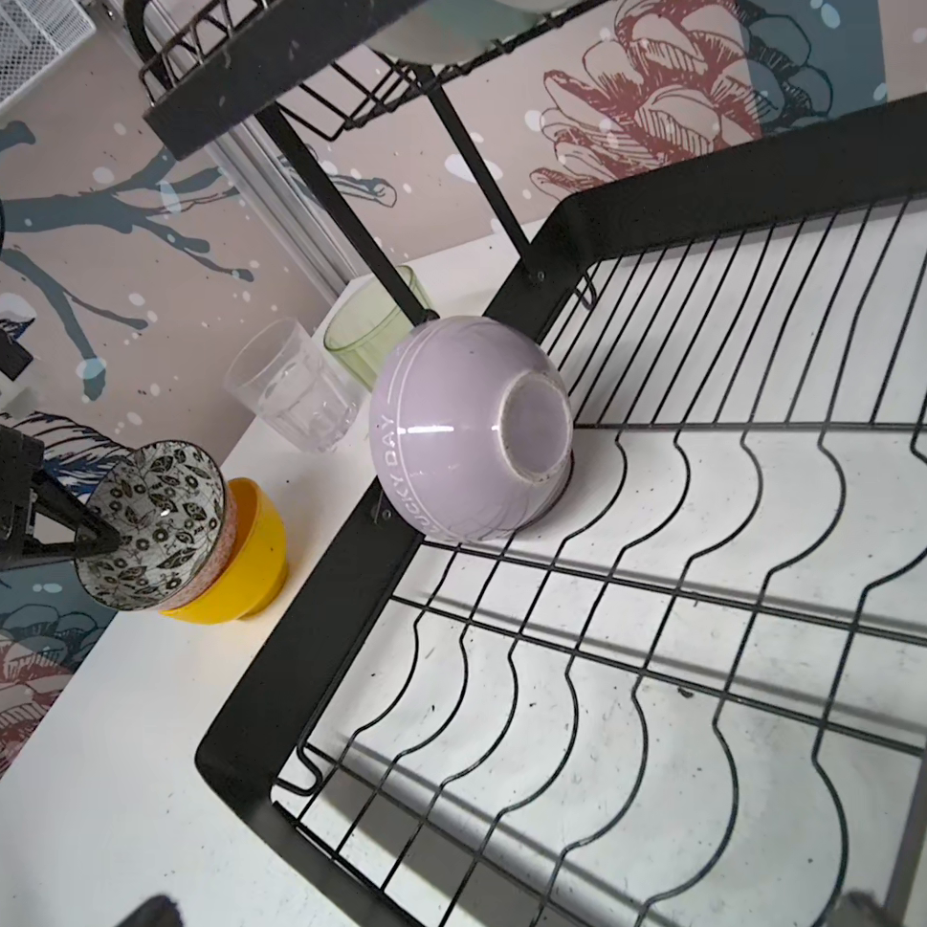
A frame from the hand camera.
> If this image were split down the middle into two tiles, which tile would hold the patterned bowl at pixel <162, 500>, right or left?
left
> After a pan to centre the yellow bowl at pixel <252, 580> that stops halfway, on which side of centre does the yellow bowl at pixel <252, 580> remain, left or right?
left
